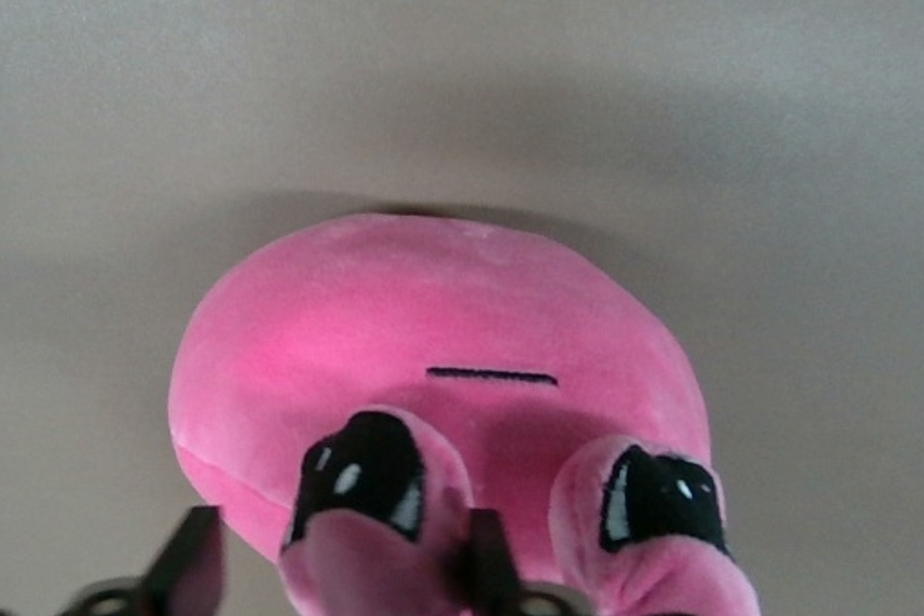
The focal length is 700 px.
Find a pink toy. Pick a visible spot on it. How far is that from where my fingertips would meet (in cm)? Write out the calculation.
Where the fingertips would meet: at (342, 568), depth ≈ 16.4 cm
Pink toy: at (386, 375), depth ≈ 18.9 cm
Forward = object depth - fingertip depth = 18.9 - 16.4 = 2.5 cm
Right of the fingertips ≈ 1.1 cm
Down from the fingertips ≈ -4.3 cm
Straight-line distance = sqrt(forward^2 + right^2 + down^2) = sqrt(2.5^2 + 1.1^2 + (-4.3)^2) = 5.1 cm
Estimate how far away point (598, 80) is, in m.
0.280
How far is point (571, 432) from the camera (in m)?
0.177
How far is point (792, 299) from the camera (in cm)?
31.3
